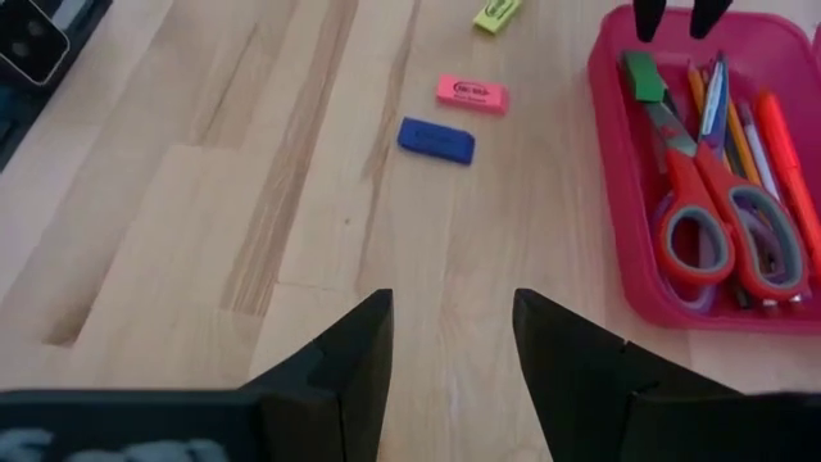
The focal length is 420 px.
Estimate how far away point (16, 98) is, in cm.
27.4
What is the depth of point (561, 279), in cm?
24.2
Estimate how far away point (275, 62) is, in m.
0.298
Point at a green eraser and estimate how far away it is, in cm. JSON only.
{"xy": [648, 84], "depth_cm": 28.3}
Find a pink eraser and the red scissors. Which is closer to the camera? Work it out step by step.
Pink eraser: at (471, 95), depth ≈ 28.7 cm
Red scissors: at (713, 194), depth ≈ 24.0 cm
Comparison: 24.0 < 28.7
Answer: red scissors
